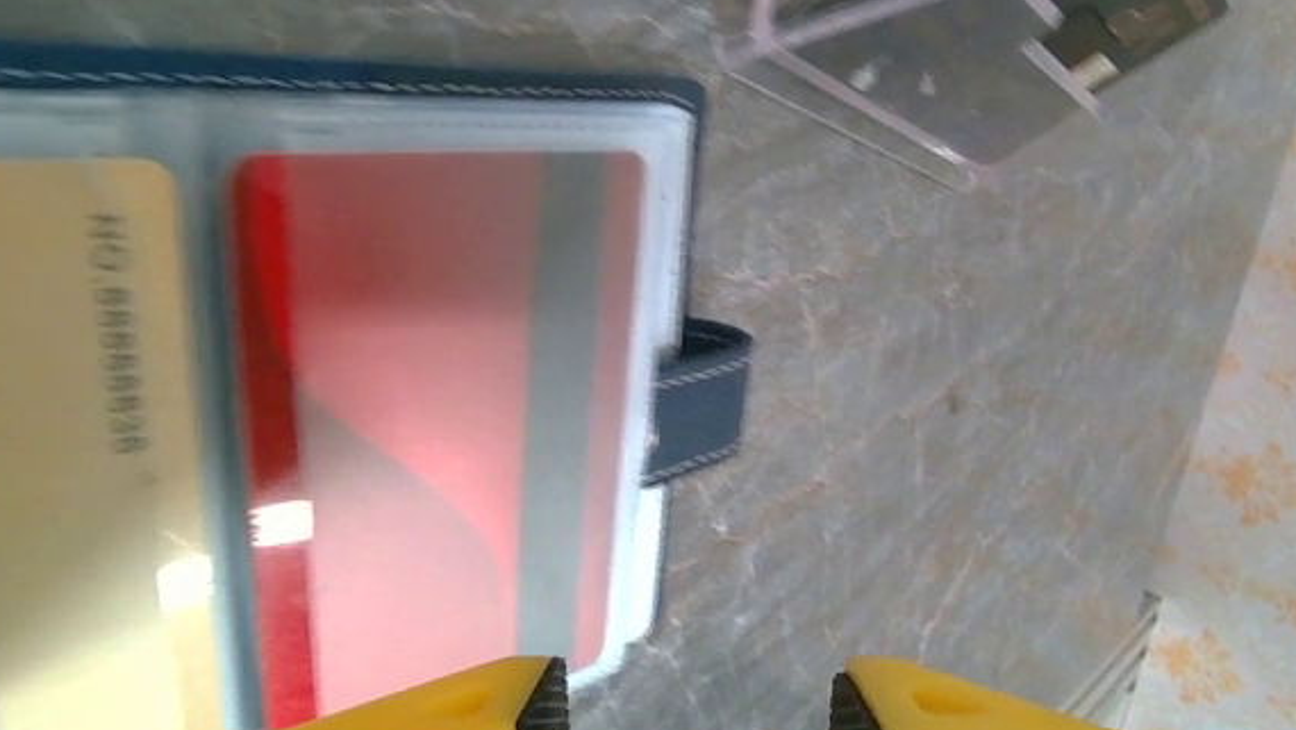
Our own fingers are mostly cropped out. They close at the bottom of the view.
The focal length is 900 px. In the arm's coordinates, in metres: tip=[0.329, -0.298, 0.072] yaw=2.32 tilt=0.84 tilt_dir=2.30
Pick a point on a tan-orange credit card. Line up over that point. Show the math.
Tan-orange credit card: pixel (94, 649)
Going straight down, the gripper lands at: (450, 525)
Gap right in the picture ~ -0.041 m
Gap up in the picture ~ 0.006 m (measured parallel to the ground, though from here the point appears below the landing spot)
Picture right, in the arm's axes = (cos(yaw), sin(yaw)) = (cos(2.32), sin(2.32)) = (-0.681, 0.732)
Picture up, in the arm's axes = (-sin(yaw), cos(yaw)) = (-0.732, -0.681)
Move = gap right * picture right + gap up * picture up = -0.041 * (-0.681, 0.732) + 0.006 * (-0.732, -0.681) = (0.024, -0.034) m
New position = tip + move = (0.329, -0.298) + (0.024, -0.034) = (0.353, -0.332) m
Length of the move = sqrt(0.024**2 + (-0.034)**2) = 0.042 m
Already lined up (within 0.02 m)? 0.042 >= 0.02, so no
